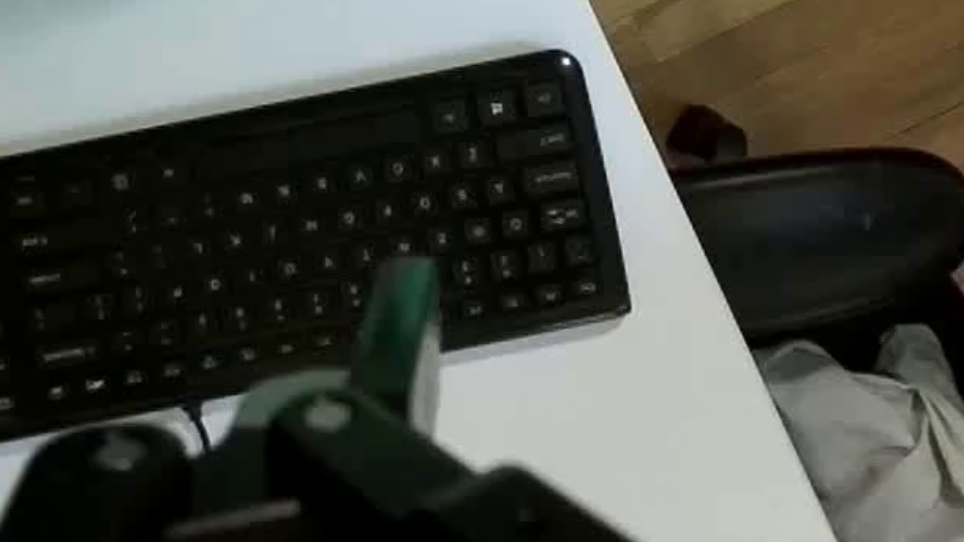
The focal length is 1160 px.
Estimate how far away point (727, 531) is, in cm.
60.9
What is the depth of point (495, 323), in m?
0.578
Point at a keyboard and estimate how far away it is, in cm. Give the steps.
Location: (135, 259)
Edge pixels: (120, 134), (174, 404)
Span in the image = √((174 - 120)² + (404 - 134)²) = 275 px
True span ≈ 13.6 cm
Distance from the camera = focal length × true span / span in the image = 1160 × 13.6 / 275 = 57.4 cm
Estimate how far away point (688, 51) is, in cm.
138.9
